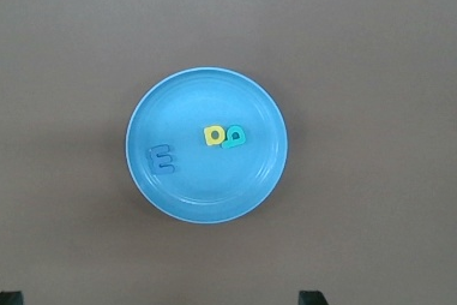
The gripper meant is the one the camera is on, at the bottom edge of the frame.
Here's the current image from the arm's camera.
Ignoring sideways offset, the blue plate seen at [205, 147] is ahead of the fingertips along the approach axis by 0.43 meters.
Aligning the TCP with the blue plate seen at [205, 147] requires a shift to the right.
